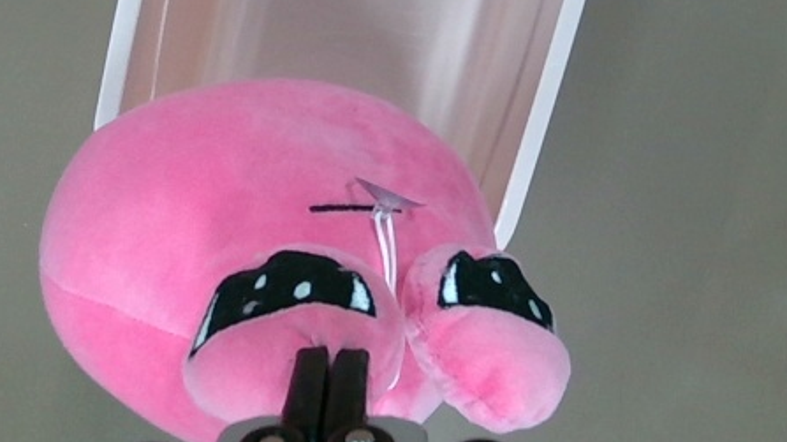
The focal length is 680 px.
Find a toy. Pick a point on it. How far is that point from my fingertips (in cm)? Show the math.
Where the fingertips would meet: pixel (332, 386), depth ≈ 16.4 cm
Toy: pixel (238, 224), depth ≈ 20.3 cm
Ahead = object depth - fingertip depth = 20.3 - 16.4 = 3.9 cm
Right of the fingertips ≈ -3.1 cm
Down from the fingertips ≈ -3.4 cm
Straight-line distance = √(ahead² + right² + down²) = √(3.9² + (-3.1)² + (-3.4)²) = 6.0 cm
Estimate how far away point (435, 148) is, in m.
0.222
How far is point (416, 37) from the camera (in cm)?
49.8
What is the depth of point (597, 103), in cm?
51.2
